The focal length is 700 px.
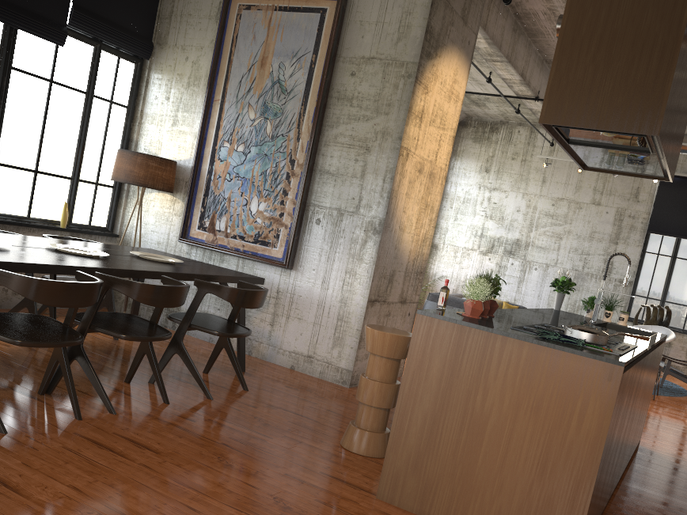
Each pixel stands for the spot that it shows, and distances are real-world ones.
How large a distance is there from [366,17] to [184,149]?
9.10 ft

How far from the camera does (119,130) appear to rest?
899 centimetres

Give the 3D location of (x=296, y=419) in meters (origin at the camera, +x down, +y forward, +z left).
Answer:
(1.38, 5.90, 0.40)

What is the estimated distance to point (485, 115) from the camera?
18.2 meters

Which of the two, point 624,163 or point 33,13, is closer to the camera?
point 624,163

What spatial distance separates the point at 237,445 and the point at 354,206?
343 cm

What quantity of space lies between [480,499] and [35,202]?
625cm

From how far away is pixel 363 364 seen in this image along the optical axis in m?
7.75

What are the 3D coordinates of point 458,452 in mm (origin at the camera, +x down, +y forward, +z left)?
(1196, 4260, -704)

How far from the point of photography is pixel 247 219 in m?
8.21

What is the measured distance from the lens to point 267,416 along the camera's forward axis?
5815 millimetres

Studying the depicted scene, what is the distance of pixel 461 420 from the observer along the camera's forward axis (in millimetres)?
4264

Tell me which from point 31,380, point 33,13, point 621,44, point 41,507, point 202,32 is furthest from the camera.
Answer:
point 202,32

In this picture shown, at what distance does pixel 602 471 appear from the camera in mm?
4186

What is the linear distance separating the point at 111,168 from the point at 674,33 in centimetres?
696

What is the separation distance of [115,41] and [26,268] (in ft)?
15.5

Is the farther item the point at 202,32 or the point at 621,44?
the point at 202,32

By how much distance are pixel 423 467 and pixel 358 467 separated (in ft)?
2.64

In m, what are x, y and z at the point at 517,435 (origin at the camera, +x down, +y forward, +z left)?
(1.05, 4.11, -1.02)

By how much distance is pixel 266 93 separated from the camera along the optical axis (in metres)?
8.19

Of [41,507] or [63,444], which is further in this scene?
[63,444]

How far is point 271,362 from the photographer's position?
26.2 ft

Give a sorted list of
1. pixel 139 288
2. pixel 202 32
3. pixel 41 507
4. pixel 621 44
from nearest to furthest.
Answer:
1. pixel 41 507
2. pixel 621 44
3. pixel 139 288
4. pixel 202 32
